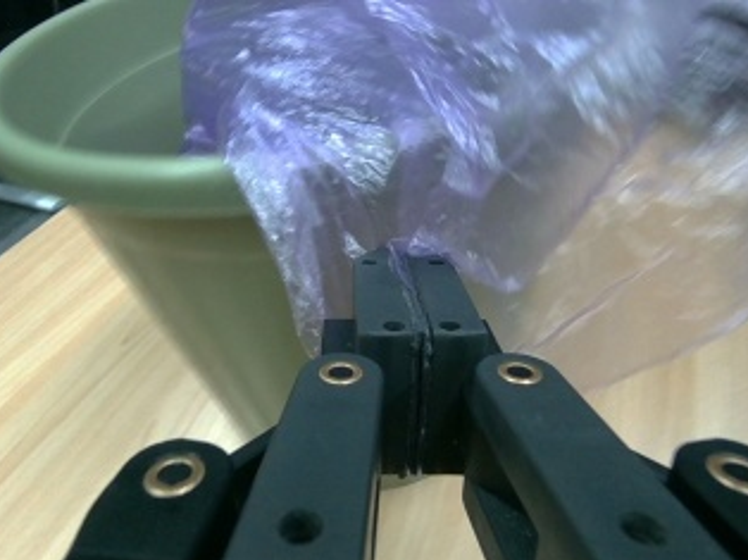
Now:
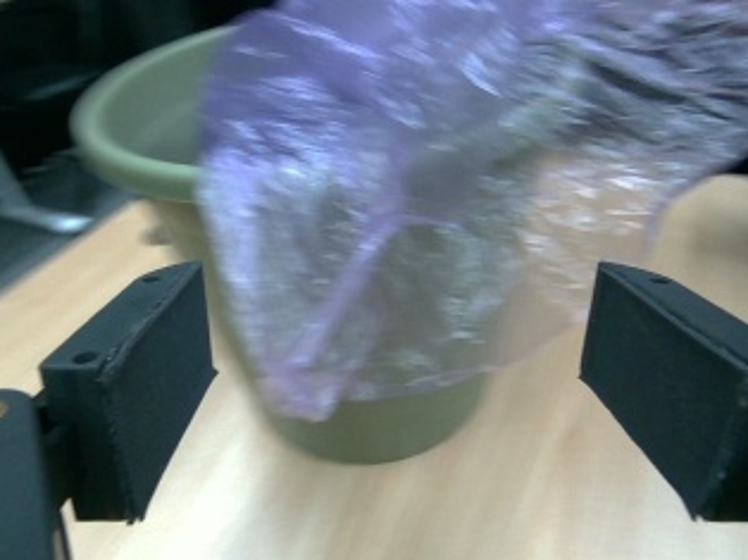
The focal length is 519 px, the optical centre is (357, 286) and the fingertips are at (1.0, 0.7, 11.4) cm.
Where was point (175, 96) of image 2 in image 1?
[108, 63]
